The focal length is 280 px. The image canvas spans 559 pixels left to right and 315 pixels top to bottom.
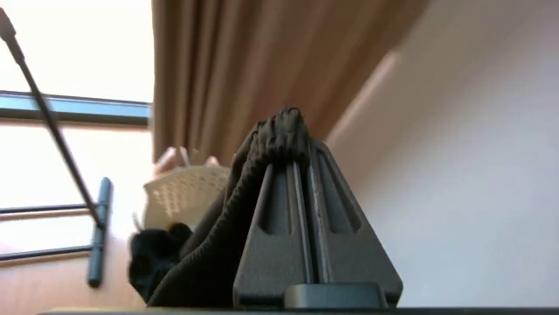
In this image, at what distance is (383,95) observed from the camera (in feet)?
3.605

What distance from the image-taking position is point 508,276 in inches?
27.18

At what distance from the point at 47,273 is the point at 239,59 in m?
0.970

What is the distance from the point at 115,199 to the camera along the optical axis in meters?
1.139

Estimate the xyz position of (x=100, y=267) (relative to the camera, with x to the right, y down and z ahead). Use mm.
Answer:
(-627, 382, 982)

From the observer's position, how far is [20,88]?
3.959 feet

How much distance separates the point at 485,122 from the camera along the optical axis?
745 millimetres

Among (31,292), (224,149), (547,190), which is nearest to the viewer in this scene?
(547,190)

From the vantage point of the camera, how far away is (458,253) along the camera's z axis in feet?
2.667

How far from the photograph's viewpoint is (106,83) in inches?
51.67

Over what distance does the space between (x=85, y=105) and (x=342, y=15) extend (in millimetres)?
1180

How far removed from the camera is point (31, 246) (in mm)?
965

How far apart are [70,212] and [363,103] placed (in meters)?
1.246

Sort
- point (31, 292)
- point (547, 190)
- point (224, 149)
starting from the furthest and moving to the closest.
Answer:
point (224, 149) > point (31, 292) > point (547, 190)

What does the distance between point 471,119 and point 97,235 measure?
1.296 meters

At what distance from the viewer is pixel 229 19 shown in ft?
2.610

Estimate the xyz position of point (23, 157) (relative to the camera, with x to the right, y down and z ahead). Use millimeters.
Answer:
(-1021, -3, 1109)

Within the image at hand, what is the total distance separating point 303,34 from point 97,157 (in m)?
0.991

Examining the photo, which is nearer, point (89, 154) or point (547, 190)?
point (547, 190)

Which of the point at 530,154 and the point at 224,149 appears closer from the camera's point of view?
the point at 530,154

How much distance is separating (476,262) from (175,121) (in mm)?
1115

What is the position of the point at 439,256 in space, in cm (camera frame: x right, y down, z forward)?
(49.7, 30.3, 86.7)

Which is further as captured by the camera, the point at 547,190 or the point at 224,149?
the point at 224,149
